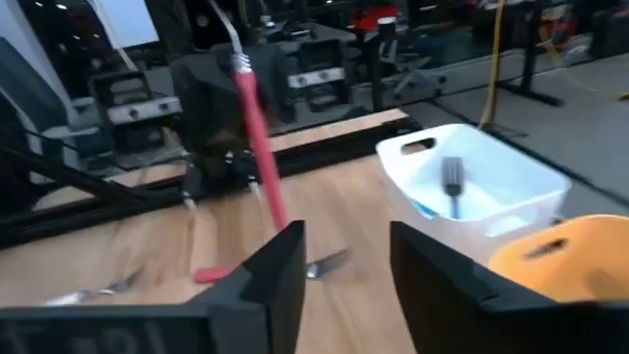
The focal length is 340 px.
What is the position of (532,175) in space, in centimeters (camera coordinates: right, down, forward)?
(23.1, -0.2, 35.2)

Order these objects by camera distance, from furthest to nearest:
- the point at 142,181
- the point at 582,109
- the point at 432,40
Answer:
1. the point at 432,40
2. the point at 582,109
3. the point at 142,181

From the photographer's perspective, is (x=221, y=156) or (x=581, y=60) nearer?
(x=221, y=156)

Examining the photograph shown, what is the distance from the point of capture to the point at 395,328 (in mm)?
314

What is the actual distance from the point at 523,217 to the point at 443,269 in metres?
0.307

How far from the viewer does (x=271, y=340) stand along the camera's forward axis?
0.200 feet

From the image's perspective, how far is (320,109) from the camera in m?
0.271

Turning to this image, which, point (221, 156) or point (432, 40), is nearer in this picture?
point (221, 156)

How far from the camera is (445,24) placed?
210.6 centimetres

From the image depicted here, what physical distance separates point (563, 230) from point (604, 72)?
3863 millimetres

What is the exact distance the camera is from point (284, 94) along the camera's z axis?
239mm

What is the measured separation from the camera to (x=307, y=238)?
0.442m

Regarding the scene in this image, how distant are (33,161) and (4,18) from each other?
3.113 m

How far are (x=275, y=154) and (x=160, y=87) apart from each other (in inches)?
16.23

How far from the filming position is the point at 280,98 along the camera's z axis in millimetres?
238

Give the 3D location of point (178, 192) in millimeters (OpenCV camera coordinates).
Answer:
(-226, 25, 565)

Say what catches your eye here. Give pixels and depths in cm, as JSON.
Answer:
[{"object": "fork", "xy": [453, 177], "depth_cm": 47.5}]

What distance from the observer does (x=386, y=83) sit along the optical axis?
3.483 metres
